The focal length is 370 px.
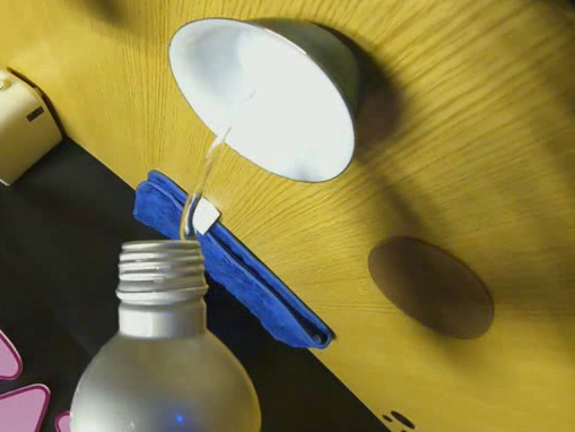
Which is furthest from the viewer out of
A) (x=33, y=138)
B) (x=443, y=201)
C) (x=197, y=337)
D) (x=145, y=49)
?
(x=33, y=138)

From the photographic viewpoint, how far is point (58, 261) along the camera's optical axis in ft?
1.493

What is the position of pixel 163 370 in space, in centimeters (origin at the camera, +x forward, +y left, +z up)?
(8.4, 3.2, -4.8)

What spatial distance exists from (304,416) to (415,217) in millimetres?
442

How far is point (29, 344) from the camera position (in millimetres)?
385

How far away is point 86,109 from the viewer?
46.1 cm

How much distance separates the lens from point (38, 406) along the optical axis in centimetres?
34.7

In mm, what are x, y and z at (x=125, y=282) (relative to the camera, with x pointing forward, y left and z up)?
(95, 47, -21)

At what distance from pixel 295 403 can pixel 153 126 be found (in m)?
0.506

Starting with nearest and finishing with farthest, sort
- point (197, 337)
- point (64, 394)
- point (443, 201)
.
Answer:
point (197, 337) → point (443, 201) → point (64, 394)

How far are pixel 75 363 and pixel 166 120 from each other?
40.2cm

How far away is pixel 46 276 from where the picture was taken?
0.438 meters

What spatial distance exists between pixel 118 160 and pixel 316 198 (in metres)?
0.369

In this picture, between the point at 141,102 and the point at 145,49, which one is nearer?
the point at 145,49

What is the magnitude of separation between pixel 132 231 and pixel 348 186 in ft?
1.251

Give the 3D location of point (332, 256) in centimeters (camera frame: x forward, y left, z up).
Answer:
(35.3, -4.5, -4.3)

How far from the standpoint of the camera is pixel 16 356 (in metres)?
0.365

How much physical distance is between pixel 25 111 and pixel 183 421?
0.547 meters

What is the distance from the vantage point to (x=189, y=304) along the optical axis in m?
0.099

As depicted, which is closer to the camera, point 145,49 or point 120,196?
point 145,49

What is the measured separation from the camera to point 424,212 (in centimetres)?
24.2

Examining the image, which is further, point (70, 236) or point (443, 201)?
point (70, 236)

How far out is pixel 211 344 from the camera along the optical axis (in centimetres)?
10.1
